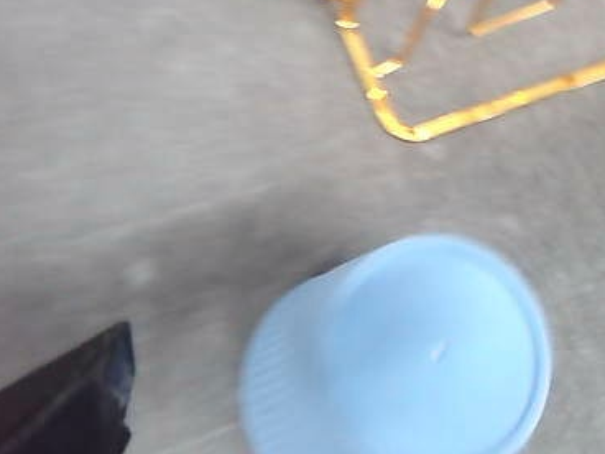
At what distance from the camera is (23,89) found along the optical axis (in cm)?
30.4

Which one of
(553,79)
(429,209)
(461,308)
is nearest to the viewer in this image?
(461,308)

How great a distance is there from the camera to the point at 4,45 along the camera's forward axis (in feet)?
1.011

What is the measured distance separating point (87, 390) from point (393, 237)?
0.673 ft

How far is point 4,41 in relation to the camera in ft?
1.012

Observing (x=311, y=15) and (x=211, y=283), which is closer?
(x=211, y=283)

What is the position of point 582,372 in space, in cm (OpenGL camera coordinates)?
(11.3, -5.9, -29.5)

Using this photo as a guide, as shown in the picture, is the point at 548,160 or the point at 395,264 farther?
the point at 548,160

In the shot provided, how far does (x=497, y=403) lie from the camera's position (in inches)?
6.93

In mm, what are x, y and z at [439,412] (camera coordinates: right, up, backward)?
(32, -43, -174)

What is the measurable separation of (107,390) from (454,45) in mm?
258

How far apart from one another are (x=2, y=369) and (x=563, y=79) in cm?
25.4

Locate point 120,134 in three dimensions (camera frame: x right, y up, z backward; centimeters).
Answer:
(-7.0, 3.7, -30.3)

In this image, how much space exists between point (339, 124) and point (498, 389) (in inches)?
6.39

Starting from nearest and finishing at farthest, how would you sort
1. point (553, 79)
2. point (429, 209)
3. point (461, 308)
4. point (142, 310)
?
point (461, 308) < point (142, 310) < point (429, 209) < point (553, 79)

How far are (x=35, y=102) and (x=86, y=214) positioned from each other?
0.163ft

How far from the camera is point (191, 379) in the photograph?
28.2cm

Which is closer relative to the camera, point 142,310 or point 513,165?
point 142,310

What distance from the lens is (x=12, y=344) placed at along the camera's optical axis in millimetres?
279

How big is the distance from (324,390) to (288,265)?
0.125 metres

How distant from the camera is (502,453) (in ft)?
0.574

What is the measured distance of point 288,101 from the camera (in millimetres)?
314

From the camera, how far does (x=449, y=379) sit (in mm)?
176
